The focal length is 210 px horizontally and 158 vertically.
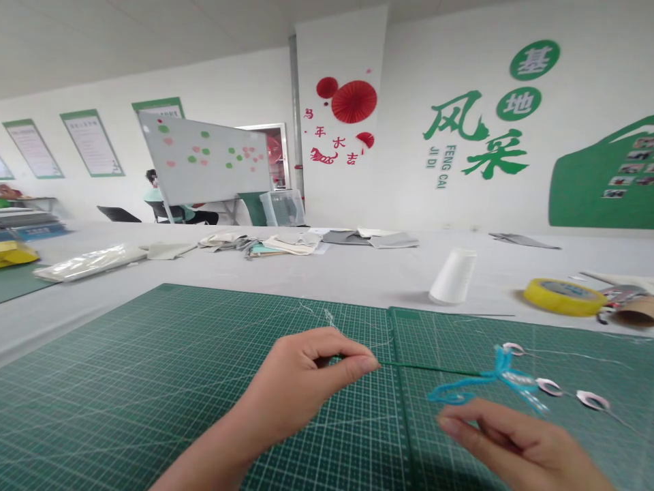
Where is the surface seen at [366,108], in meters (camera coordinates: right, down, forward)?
(0.407, -1.875, 2.212)

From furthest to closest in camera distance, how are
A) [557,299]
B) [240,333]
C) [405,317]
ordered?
[557,299], [405,317], [240,333]

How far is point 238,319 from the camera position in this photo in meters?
0.43

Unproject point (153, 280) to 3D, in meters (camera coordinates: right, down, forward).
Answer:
(-0.550, 0.147, 0.627)

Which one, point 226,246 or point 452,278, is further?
point 226,246

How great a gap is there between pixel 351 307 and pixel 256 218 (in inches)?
96.82

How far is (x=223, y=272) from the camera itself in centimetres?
67.0

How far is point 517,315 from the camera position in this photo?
0.47 meters

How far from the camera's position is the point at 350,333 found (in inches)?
15.80

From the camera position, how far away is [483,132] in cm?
251.7

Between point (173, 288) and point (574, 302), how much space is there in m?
0.97

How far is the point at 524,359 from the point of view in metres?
0.36

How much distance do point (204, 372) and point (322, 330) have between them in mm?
259

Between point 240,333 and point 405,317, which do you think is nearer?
point 240,333

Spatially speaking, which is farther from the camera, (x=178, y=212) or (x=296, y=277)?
(x=178, y=212)

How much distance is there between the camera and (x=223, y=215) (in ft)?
13.89

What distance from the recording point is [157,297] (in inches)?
20.94

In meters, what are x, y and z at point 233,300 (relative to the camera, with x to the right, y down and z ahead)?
(-0.232, 0.179, 0.506)

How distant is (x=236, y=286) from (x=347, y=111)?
2.66 m

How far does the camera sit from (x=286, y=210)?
2720 millimetres

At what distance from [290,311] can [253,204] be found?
2.44m

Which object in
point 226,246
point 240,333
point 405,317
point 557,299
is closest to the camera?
point 240,333

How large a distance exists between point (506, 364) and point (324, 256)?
2.136ft
